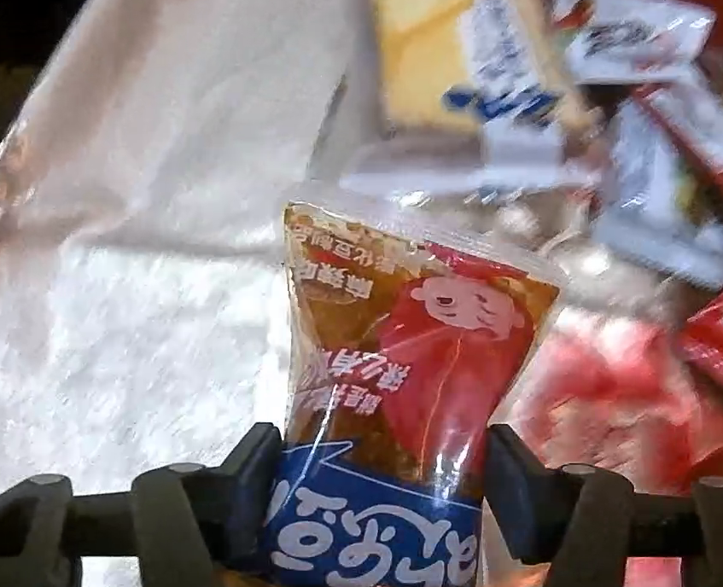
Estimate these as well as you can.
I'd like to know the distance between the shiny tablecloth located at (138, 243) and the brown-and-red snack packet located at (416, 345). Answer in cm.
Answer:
approx. 11.3 centimetres
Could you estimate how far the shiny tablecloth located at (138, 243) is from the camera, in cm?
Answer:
approx. 20.8 centimetres
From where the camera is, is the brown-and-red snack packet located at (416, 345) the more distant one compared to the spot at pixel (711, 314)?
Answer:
nope
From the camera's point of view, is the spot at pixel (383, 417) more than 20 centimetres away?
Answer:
nope
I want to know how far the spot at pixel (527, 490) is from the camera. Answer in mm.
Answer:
approx. 105 millimetres
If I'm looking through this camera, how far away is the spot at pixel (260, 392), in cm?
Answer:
approx. 19.1 centimetres
